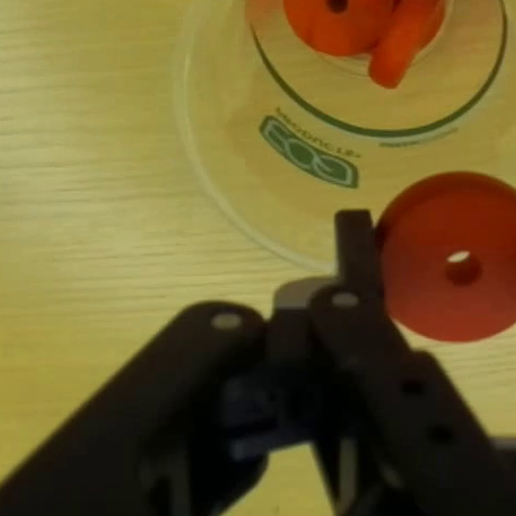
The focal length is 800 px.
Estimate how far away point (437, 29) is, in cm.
28.2
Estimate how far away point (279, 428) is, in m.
0.119
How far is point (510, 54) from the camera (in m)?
0.286
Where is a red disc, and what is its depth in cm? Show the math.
Position in the image: (461, 232)
Edges: (452, 172), (475, 340)
Size in pixels = sqrt((475 - 452)^2 + (340 - 172)^2) = 170 px
True size ≈ 3.5 cm
Depth = focal length * true size / size in pixels = 800 * 3.5 / 170 = 16.5 cm
